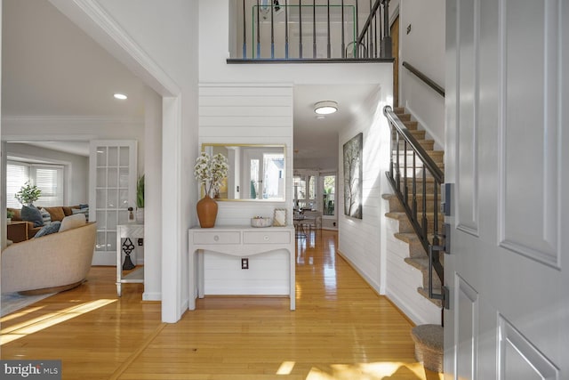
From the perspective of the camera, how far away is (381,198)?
309 cm

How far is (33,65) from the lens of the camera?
9.14 ft

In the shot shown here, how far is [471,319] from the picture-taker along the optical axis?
0.86 meters

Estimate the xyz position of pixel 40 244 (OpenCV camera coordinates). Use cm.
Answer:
(-286, 64, 311)

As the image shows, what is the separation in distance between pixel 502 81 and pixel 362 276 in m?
3.49

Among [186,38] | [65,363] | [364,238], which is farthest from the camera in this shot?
[364,238]

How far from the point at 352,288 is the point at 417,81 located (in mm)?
2859

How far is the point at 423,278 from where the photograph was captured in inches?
81.9

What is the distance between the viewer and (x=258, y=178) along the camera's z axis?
3.10 meters

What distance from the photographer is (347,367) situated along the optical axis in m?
1.90

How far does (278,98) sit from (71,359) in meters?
3.02

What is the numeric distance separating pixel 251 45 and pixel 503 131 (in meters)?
5.08

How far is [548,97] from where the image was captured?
0.55 metres

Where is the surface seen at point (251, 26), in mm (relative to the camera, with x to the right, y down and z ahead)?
(-633, -3106, 5035)

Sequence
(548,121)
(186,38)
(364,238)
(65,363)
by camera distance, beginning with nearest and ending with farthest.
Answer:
(548,121)
(65,363)
(186,38)
(364,238)

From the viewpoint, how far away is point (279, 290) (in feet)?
10.3

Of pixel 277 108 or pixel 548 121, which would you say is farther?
pixel 277 108

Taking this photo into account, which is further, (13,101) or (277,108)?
(13,101)

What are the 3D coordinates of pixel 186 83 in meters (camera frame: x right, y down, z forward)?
(-1.02, -1.11, 2.75)

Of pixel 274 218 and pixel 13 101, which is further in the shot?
pixel 13 101

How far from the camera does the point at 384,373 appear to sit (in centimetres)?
185

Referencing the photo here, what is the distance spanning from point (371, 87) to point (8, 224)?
7.36 m

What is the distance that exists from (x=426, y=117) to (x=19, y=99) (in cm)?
559
